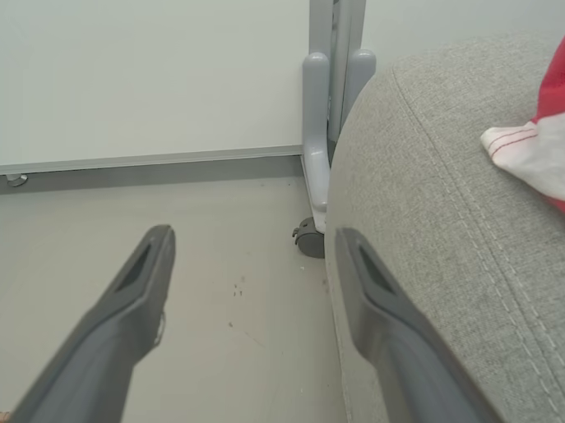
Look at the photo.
Prompt: Find which of the grey seat at column 535, row 321 and pixel column 403, row 93 lies farther from the camera. Not visible? Then just say "skip".
Response: pixel column 403, row 93

Prompt: What's the camera's distance to pixel column 81, row 129? (in cm) Digits only.
Response: 65.0

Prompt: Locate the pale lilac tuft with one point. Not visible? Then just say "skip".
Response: skip

